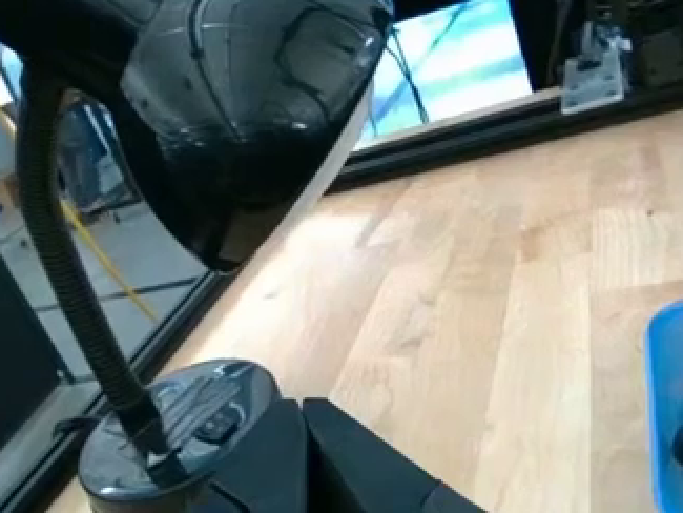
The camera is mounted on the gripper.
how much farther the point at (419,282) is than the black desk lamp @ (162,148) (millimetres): 247
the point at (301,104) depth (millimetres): 252
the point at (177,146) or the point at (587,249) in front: point at (177,146)
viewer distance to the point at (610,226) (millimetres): 490
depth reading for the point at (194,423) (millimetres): 374
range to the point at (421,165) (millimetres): 727
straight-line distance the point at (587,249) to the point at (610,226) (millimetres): 32
